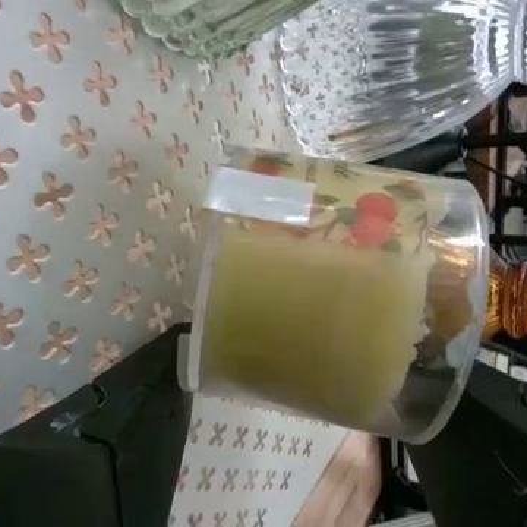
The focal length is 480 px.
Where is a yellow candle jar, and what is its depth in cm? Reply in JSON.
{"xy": [343, 294], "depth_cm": 6.1}
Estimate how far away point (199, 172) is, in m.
0.104
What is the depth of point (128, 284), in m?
0.089
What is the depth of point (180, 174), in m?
0.099
